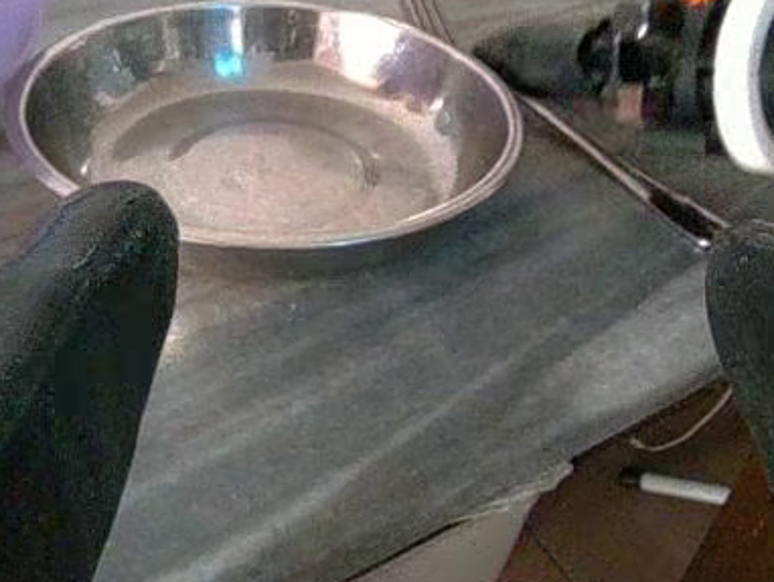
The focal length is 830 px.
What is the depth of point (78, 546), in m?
0.07
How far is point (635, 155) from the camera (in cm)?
31.4
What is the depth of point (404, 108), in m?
0.31
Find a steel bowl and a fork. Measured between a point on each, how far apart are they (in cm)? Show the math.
Steel bowl: pixel (290, 126), depth ≈ 29.9 cm
Fork: pixel (691, 220), depth ≈ 28.2 cm
Offset across the image ≈ 14.3 cm
Depth offset = 29.9 - 28.2 = 1.7 cm
Straight-line distance = sqrt(offset across the image^2 + depth offset^2) = sqrt(14.3^2 + 1.7^2) = 14.4 cm
